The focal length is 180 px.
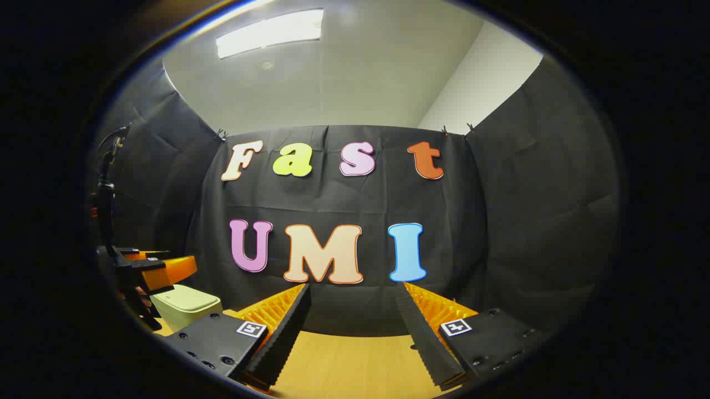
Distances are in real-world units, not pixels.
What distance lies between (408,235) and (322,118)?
2314 millimetres

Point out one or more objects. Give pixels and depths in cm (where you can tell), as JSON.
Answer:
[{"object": "black cloth booth wall", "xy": [344, 205], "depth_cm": 84.2}, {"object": "garbage bin", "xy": [186, 303]}, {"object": "light wooden tabletop", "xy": [355, 366]}, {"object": "long rectangular ceiling light", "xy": [270, 33]}]

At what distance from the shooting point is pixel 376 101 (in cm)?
185.9

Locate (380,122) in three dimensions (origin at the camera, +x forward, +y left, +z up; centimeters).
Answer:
(225.6, -40.5, 151.5)

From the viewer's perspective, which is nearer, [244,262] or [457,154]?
[244,262]

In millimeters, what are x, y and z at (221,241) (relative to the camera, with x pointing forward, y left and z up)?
(815, 725, -154)

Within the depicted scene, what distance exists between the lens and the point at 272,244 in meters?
0.797

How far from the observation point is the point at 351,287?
714mm

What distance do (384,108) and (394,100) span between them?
0.667 feet

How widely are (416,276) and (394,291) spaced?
0.394 ft

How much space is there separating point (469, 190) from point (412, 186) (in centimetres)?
33.5

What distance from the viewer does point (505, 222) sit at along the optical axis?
2.146ft

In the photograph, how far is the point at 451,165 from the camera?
2.914 feet

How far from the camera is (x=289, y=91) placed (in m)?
1.632

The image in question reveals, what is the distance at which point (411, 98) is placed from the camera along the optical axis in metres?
1.708

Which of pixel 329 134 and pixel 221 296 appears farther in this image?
pixel 329 134

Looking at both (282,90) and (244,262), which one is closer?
(244,262)

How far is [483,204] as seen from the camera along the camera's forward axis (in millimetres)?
808
